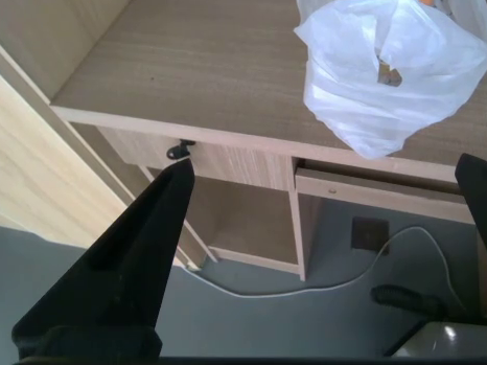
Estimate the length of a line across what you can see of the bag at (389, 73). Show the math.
True span ≈ 16.1 cm
Opposite edges: (306, 73), (484, 73)
Apparent span = 484 − 306 = 178 px
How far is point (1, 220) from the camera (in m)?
1.088
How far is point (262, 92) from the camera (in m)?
0.430
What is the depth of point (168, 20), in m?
0.509
